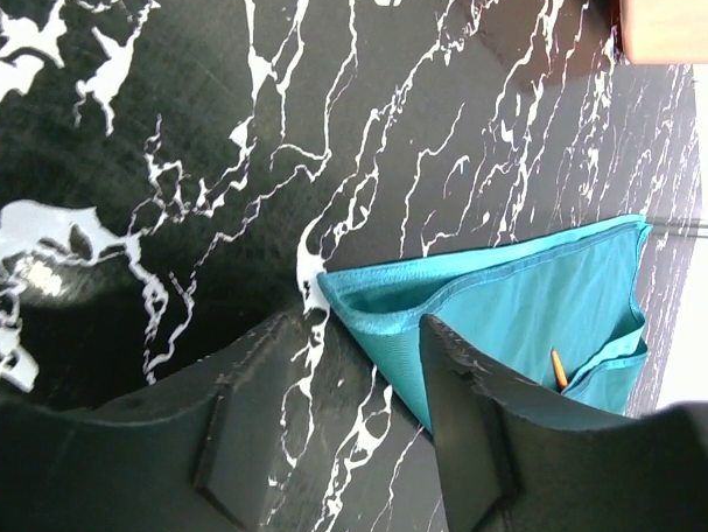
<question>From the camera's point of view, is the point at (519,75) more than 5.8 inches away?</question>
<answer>yep</answer>
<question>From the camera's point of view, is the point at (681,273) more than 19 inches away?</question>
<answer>yep</answer>
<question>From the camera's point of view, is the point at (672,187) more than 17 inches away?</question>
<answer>yep</answer>
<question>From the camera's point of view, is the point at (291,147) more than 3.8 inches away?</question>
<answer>yep</answer>
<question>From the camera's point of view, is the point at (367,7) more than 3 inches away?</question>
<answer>yep</answer>
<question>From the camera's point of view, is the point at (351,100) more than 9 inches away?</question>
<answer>nope</answer>
